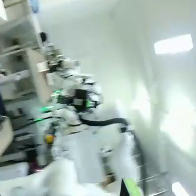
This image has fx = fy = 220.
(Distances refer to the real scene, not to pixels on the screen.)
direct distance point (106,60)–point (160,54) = 5.2 ft
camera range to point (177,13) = 8.5 ft
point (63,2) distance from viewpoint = 12.9 ft
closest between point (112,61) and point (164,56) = point (164,56)
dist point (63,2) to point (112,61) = 5.3 ft
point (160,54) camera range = 11.1 ft
